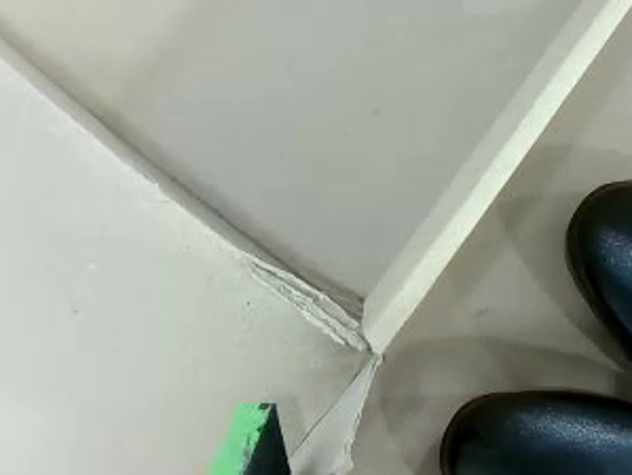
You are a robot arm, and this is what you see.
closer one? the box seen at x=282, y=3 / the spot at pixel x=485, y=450 the spot at pixel x=485, y=450
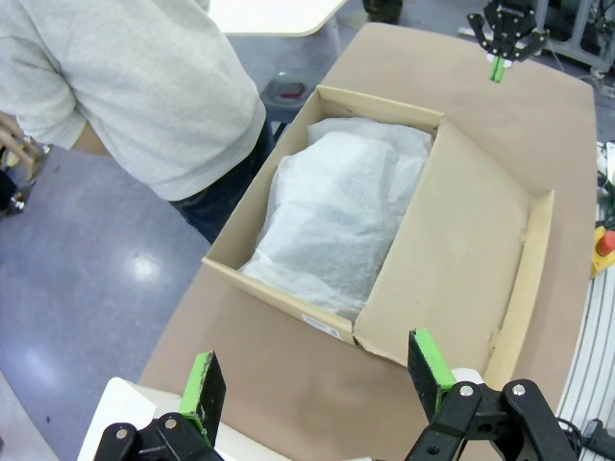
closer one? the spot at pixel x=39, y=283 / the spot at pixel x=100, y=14 the spot at pixel x=100, y=14
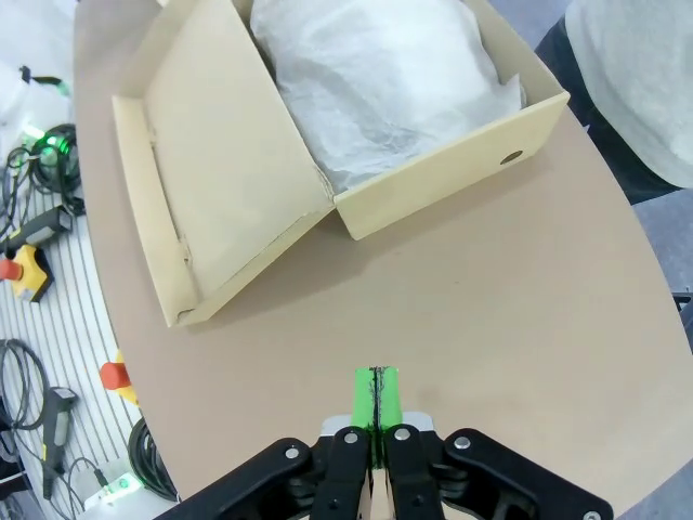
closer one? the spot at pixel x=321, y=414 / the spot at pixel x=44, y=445 the spot at pixel x=321, y=414
